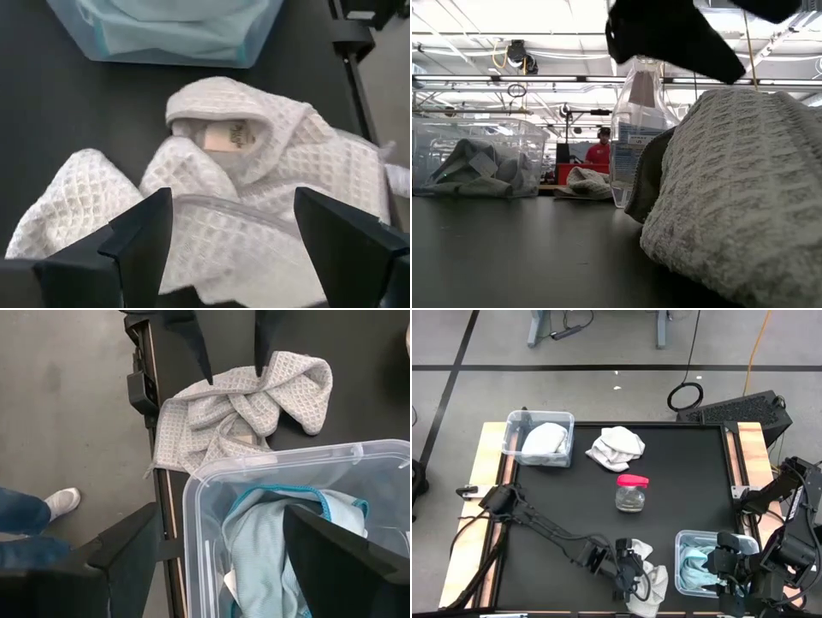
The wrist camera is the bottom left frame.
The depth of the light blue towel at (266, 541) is 24.5 cm.
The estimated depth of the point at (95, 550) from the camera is 6.5 cm.
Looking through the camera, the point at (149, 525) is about 8.3 cm away.
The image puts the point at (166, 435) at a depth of 38.7 cm.
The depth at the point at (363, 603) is 6.3 cm.
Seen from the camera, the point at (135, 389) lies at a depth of 37.1 cm.
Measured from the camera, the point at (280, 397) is 33.2 cm away.
